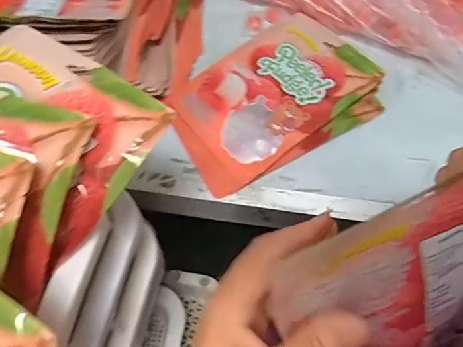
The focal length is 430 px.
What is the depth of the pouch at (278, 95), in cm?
52.4
